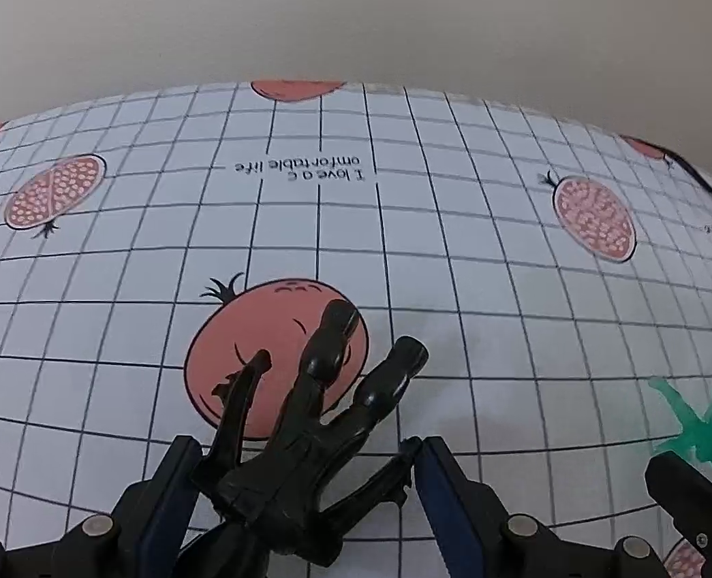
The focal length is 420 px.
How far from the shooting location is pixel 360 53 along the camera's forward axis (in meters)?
0.292

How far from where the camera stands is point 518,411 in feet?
0.475

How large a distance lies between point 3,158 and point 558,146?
0.397 meters

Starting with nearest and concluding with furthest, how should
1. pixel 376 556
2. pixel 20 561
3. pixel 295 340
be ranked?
pixel 20 561 → pixel 376 556 → pixel 295 340

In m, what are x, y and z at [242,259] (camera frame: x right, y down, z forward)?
(-0.048, -0.013, 0.174)

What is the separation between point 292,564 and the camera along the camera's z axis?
110mm

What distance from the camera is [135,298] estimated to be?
15.9 centimetres

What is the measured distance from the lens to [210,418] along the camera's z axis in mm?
134

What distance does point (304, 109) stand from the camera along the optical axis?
24.6cm

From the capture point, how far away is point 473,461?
0.133 metres

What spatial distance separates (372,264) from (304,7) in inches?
8.87

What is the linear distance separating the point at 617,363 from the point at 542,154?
0.471ft

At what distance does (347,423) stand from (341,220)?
0.104 metres

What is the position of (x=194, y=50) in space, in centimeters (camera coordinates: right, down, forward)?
(-11.9, -19.2, 27.5)

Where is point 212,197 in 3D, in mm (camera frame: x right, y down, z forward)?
(-70, -47, 196)

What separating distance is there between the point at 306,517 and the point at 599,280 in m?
0.176

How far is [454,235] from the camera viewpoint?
19.1 centimetres

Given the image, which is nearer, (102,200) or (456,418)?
(456,418)

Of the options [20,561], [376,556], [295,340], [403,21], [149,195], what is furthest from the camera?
[403,21]

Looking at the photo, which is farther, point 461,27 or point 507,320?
point 461,27

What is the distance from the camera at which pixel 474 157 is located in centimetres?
23.0

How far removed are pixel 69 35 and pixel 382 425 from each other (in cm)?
36.8

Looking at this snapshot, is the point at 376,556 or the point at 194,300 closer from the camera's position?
the point at 376,556
